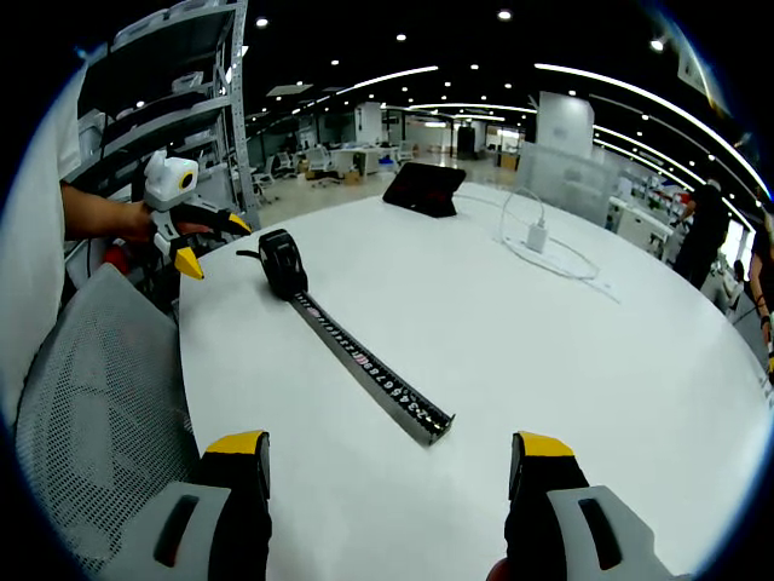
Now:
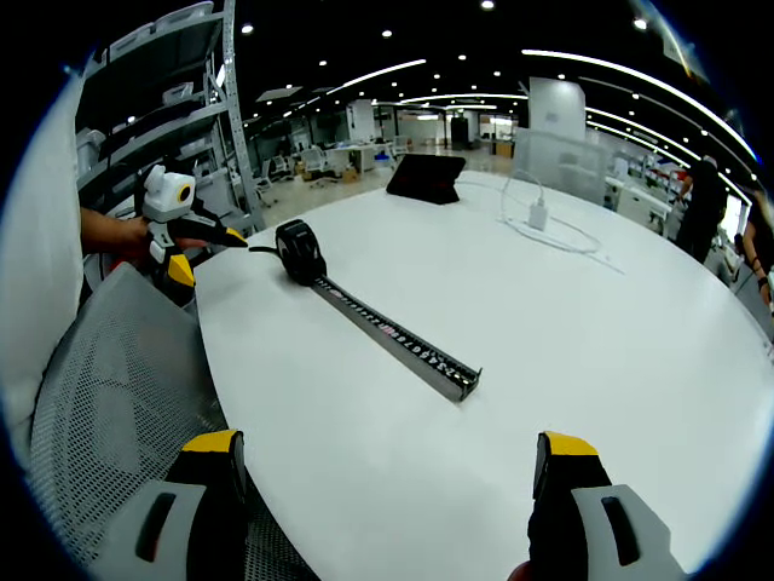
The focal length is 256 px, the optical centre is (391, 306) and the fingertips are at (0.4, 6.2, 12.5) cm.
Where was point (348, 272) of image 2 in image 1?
[328, 287]
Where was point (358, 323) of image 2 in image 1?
[332, 348]
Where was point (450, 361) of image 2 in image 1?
[422, 401]
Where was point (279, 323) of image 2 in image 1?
[257, 338]
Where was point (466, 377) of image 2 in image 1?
[438, 421]
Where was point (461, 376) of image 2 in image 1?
[432, 419]
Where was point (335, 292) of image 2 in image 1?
[313, 310]
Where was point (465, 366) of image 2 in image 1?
[437, 408]
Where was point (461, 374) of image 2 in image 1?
[433, 417]
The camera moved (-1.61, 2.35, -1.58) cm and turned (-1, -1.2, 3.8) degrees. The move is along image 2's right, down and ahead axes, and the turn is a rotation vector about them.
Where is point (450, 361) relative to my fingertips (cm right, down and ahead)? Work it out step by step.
Same point in image 1: (422, 401)
Lens distortion: too large to triangulate
Depth by eye ~ 21.1 cm
Right of the camera ~ 5.0 cm
Down from the camera ~ 4.7 cm
From the fingertips = (right, down, depth) - fingertips = (5.0, 4.7, 21.1) - (0.4, 6.2, 12.5) = (4.6, -1.5, 8.6) cm
Between the fingers? no
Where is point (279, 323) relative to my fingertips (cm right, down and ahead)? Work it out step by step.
Same point in image 1: (257, 338)
Lens distortion: too large to triangulate
Depth by eye ~ 27.6 cm
Right of the camera ~ -12.9 cm
Down from the camera ~ 2.0 cm
From the fingertips = (right, down, depth) - fingertips = (-12.9, 2.0, 27.6) - (0.4, 6.2, 12.5) = (-13.3, -4.2, 15.1) cm
Between the fingers? no
